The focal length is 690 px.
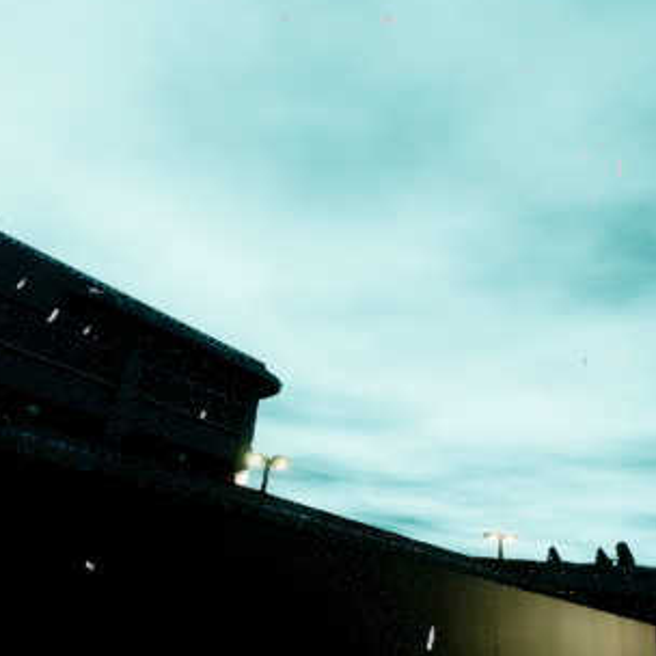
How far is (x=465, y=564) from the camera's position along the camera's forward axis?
918 centimetres

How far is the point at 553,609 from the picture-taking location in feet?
36.9

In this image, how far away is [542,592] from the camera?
11.0 meters

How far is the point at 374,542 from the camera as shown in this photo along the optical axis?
7647 millimetres

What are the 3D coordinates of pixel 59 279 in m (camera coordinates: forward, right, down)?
(28.74, -11.53, -2.16)

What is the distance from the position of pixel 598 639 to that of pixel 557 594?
1.90 metres

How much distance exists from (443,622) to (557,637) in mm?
3595

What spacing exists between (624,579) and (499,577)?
67.3m

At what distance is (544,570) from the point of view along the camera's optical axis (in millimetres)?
73317

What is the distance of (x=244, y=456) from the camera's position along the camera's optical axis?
118 feet

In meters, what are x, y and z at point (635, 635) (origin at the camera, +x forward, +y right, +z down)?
(14.22, 5.82, 5.80)

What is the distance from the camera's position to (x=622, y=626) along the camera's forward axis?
44.9 feet

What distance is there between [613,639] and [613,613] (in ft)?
1.41

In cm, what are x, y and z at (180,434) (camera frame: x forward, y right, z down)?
(3305, -715, 491)

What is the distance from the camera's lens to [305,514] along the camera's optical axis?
6.87 m

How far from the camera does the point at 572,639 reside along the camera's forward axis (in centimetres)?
1166
